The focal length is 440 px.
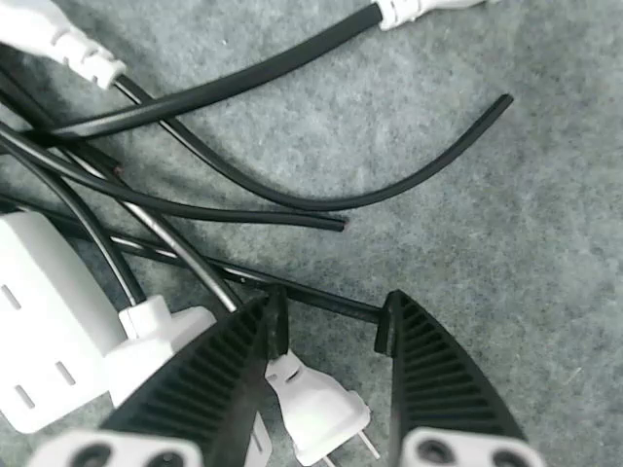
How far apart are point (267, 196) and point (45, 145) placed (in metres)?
0.058

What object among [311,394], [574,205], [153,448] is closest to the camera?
[153,448]

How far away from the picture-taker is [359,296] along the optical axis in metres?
0.134

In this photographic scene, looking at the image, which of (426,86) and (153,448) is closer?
(153,448)

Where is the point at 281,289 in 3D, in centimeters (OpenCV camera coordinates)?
(-1.1, 1.6, 12.3)

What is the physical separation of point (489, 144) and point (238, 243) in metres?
0.082

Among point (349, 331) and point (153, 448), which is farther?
point (349, 331)

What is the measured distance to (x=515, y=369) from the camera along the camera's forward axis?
0.466 ft

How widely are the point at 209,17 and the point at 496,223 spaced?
0.339 feet

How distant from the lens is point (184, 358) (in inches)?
3.60

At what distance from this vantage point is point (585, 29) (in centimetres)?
13.4

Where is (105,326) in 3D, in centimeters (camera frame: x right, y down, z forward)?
(-5.4, 2.3, 11.0)

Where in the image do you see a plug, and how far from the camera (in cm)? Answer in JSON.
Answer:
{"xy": [315, 410], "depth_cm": 11.9}

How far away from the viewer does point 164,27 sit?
121 millimetres

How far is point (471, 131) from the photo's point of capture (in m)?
0.129

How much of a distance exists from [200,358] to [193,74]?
7.8 cm

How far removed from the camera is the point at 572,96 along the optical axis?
0.445 feet

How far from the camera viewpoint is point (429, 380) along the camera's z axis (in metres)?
0.092
